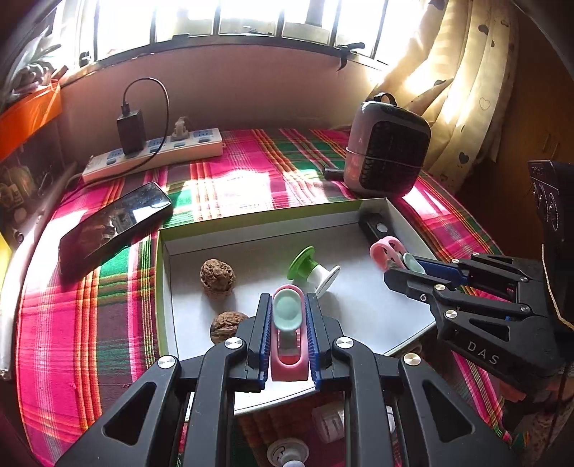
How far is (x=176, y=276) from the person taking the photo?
17.4cm

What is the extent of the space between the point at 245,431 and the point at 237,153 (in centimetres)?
36.4

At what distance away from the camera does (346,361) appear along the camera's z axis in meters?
0.070

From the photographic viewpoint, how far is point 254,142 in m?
0.379

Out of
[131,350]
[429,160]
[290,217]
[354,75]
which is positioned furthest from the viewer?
[429,160]

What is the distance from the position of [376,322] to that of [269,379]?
0.329 ft

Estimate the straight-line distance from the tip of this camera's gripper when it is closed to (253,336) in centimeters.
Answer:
5.0

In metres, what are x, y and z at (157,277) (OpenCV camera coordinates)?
(-0.092, 0.024, 0.137)

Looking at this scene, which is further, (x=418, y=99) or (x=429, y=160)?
(x=429, y=160)

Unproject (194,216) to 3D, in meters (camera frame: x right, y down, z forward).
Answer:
(-0.100, -0.031, 0.226)

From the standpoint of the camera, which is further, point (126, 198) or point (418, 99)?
point (418, 99)

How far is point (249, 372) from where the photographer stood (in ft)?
0.217

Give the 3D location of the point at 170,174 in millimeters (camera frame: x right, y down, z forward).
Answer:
(-171, -102, 281)

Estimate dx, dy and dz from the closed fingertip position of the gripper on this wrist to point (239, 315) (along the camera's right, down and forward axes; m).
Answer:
(-0.031, 0.013, 0.009)

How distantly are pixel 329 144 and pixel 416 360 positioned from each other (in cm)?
43.6

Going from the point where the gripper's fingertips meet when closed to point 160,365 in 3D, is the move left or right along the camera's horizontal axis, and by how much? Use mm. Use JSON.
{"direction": "left", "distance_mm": 44}

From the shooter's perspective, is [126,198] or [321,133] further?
[321,133]

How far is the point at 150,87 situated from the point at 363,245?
0.496 m

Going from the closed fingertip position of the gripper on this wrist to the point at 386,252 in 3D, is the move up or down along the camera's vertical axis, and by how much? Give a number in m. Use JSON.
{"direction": "up", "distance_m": 0.028}

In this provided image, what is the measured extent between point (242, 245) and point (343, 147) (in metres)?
0.335

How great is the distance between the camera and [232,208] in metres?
0.241

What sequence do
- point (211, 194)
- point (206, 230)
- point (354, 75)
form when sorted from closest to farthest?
point (206, 230)
point (211, 194)
point (354, 75)

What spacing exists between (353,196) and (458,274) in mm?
192

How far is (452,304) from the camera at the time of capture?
0.098 metres

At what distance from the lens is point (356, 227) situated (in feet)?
0.798

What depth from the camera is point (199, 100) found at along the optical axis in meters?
0.373

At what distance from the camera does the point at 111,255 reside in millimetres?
176
